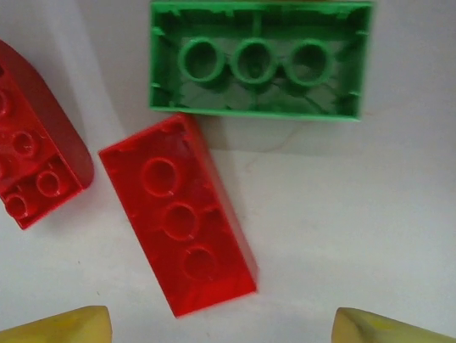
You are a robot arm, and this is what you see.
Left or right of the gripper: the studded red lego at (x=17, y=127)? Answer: left
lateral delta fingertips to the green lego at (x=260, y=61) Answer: right by 1.1 centimeters
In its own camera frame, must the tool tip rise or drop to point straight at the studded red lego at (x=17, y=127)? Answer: up
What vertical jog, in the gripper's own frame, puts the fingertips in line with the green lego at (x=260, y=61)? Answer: up by 6.5 centimeters
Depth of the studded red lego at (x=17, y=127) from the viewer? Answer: 11.6 centimeters
